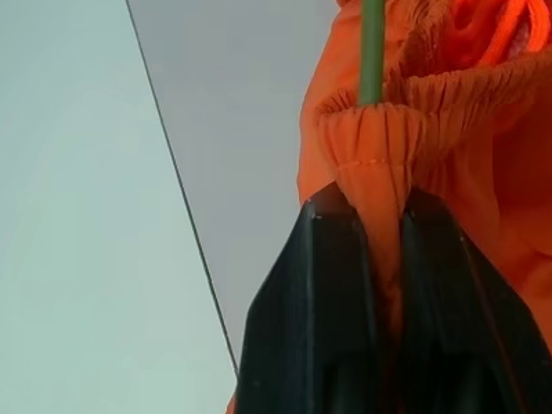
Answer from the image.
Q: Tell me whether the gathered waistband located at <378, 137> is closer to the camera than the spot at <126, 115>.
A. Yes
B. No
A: A
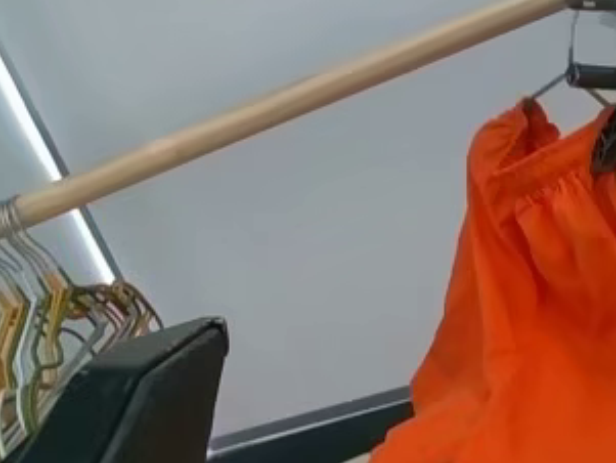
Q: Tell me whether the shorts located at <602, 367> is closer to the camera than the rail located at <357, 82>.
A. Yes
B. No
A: A
